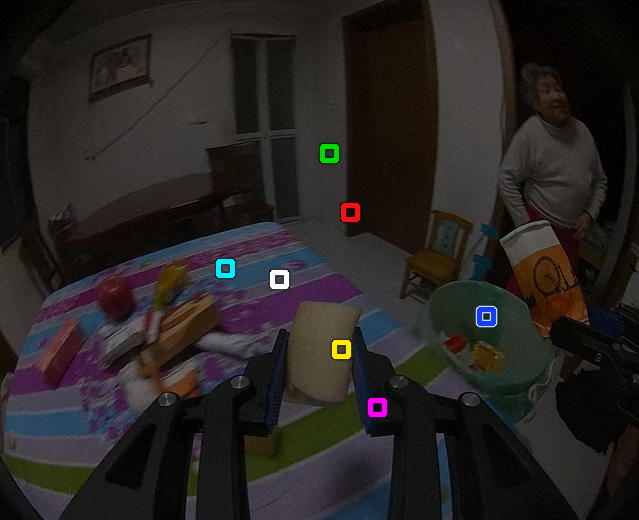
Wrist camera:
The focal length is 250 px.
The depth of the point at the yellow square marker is 10 centimetres.
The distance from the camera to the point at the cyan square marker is 45 centimetres.
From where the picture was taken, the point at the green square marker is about 204 centimetres away.
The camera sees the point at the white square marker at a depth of 42 centimetres.
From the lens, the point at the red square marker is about 209 centimetres away.
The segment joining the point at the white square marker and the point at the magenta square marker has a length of 36 centimetres.
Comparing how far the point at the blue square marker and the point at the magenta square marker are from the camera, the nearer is the point at the magenta square marker.
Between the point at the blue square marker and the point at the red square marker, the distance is 179 centimetres.
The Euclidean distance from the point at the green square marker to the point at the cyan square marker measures 193 centimetres.
